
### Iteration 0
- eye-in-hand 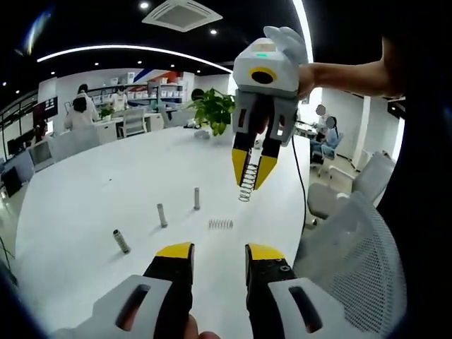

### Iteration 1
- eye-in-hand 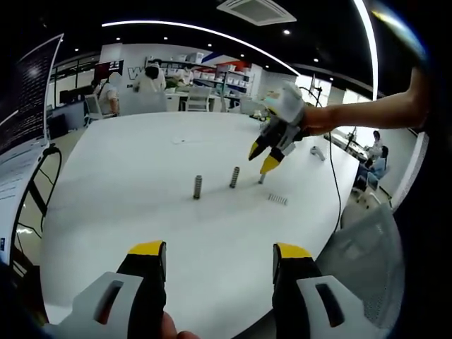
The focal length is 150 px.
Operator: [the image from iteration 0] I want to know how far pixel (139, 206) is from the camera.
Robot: 33.7 cm
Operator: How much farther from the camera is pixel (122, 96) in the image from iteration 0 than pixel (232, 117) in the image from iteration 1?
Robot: 198.6 cm
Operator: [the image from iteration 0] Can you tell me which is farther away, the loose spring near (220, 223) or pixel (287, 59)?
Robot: the loose spring near (220, 223)
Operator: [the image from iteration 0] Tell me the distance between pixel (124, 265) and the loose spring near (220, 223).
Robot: 22.7 cm
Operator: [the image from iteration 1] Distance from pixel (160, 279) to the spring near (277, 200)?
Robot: 36.0 cm
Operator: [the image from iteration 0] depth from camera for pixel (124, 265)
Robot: 19.0 cm
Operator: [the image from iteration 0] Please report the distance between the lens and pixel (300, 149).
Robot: 102.5 cm
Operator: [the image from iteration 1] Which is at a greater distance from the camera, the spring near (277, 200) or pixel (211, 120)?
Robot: pixel (211, 120)
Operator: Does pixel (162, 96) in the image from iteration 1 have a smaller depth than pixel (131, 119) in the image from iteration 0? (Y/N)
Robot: Y
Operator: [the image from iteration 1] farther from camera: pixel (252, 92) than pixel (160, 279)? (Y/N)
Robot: Y
